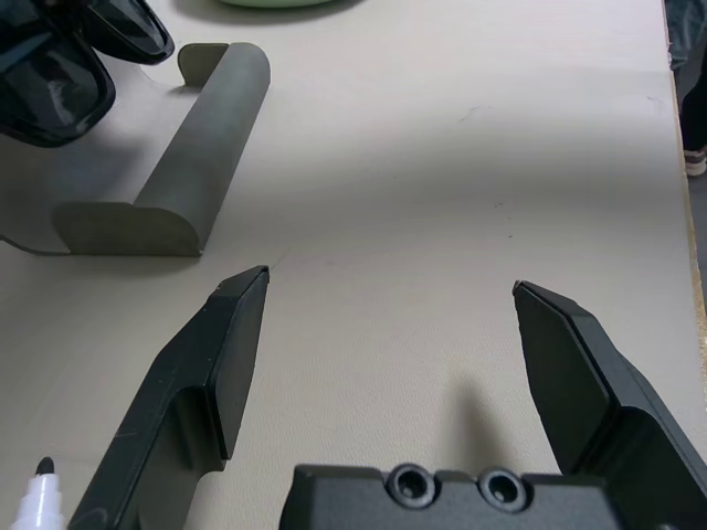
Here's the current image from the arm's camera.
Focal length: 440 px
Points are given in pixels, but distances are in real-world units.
Can you measure the spot at pixel (571, 80) to the spot at pixel (491, 148)?

Roughly 10.3 cm.

Depth to the spot at pixel (491, 148), please.

About 23.3 cm from the camera.

Taking depth into account, what's the distance between the spot at pixel (356, 422) and the spot at pixel (291, 140)?

approx 16.4 cm

